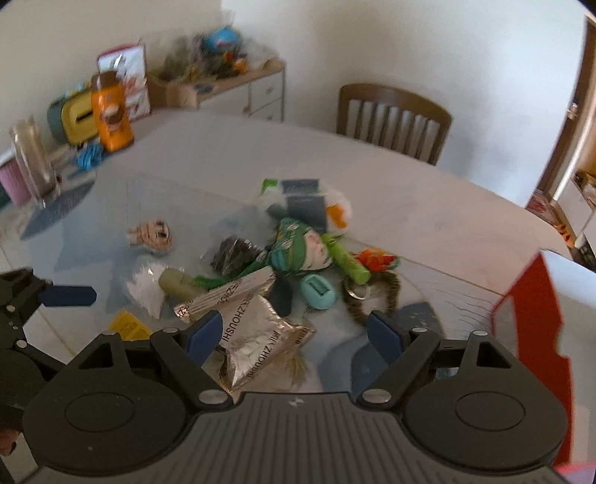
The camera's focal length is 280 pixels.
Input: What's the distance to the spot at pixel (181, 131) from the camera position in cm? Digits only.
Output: 58.6
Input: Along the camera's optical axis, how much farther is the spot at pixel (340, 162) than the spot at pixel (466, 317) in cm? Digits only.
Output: 21.9
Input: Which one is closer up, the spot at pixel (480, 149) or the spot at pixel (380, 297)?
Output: spot at pixel (380, 297)
